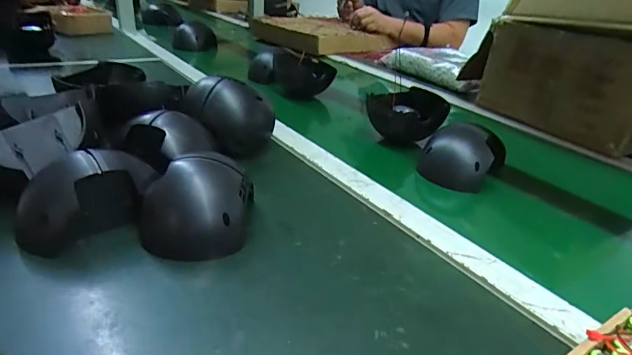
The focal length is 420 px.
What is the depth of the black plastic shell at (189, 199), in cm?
38.8
